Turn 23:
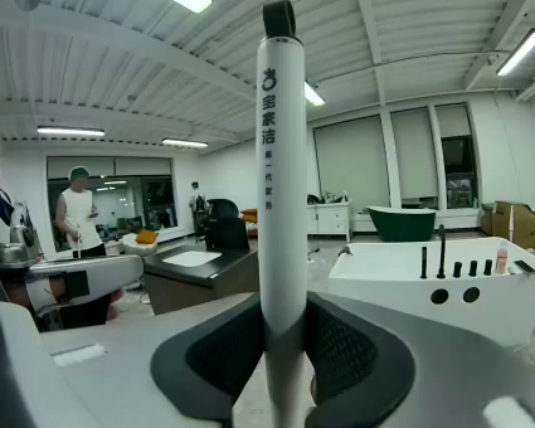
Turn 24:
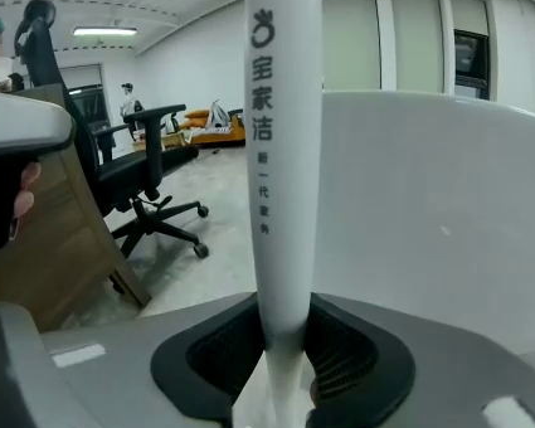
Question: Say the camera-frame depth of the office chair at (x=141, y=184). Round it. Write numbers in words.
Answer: Sixty-two centimetres.

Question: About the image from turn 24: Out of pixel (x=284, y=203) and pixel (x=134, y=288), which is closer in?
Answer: Pixel (x=284, y=203).

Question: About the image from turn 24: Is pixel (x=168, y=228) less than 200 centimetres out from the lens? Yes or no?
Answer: Yes.

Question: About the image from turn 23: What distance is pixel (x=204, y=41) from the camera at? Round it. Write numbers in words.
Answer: One hundred forty-seven centimetres.

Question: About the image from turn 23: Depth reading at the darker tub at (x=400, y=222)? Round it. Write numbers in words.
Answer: Two hundred sixty-six centimetres.

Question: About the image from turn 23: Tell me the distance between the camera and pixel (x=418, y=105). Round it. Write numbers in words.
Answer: Two hundred fifty-eight centimetres.

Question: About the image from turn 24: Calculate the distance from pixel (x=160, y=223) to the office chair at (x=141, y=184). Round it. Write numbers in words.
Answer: Twenty-eight centimetres.

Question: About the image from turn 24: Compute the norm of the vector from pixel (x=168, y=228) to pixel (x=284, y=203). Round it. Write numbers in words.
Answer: Ninety-one centimetres.

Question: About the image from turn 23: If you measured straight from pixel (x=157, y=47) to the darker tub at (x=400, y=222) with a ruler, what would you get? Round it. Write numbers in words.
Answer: Three hundred ninety-six centimetres.

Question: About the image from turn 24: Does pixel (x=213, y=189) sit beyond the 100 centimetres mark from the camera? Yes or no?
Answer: Yes.

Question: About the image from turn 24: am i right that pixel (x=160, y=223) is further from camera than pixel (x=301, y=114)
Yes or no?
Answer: Yes.

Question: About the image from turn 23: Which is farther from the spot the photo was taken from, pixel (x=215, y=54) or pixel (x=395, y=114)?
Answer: Pixel (x=395, y=114).

